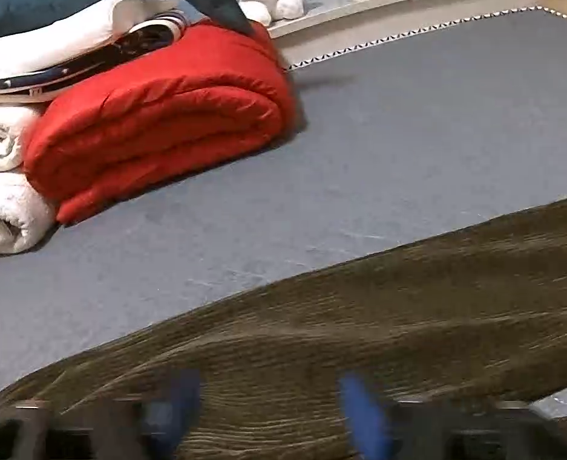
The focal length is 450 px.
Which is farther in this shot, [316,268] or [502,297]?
[316,268]

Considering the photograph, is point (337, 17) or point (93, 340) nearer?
point (93, 340)

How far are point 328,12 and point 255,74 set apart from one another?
1.884 feet

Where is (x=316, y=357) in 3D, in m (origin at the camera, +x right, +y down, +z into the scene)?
(0.029, 0.111, 0.383)

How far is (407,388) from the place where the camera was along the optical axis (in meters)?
0.32

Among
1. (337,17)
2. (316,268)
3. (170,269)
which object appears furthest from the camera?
(337,17)

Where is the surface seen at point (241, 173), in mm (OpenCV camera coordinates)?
(-76, -103, 823)

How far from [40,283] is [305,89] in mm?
767

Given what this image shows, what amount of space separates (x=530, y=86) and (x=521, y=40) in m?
0.33

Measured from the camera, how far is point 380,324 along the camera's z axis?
1.249 ft

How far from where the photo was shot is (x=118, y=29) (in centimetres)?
83.9

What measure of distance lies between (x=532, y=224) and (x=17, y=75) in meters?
1.04

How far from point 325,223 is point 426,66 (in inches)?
23.74

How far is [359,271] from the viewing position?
17.90 inches

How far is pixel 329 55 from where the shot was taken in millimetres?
1290

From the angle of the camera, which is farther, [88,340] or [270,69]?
[270,69]

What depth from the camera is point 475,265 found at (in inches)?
15.53

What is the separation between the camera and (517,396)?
0.28 m

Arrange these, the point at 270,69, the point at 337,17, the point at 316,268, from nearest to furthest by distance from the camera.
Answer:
the point at 316,268 → the point at 270,69 → the point at 337,17

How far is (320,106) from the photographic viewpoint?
0.98 metres

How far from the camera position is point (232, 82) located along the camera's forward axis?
31.31 inches

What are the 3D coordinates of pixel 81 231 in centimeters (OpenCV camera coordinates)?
(-43.5, -0.4, 91.0)

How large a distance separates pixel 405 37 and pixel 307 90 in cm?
40.2
